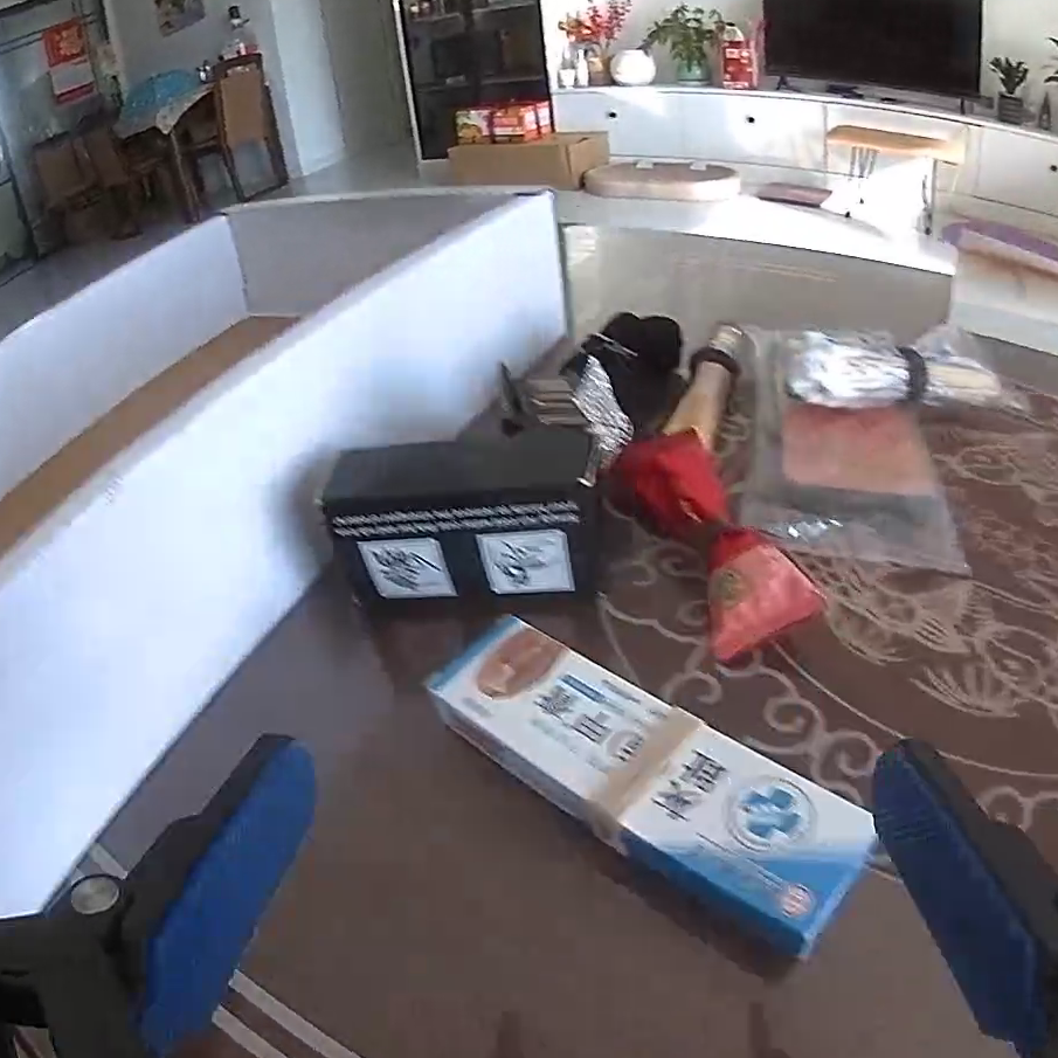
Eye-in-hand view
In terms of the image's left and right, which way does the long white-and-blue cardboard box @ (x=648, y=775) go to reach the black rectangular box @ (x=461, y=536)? left
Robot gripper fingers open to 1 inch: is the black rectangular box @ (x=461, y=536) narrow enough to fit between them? no
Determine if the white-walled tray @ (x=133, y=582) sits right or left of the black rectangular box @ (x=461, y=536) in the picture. left
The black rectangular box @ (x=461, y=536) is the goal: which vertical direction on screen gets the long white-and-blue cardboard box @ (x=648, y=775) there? up
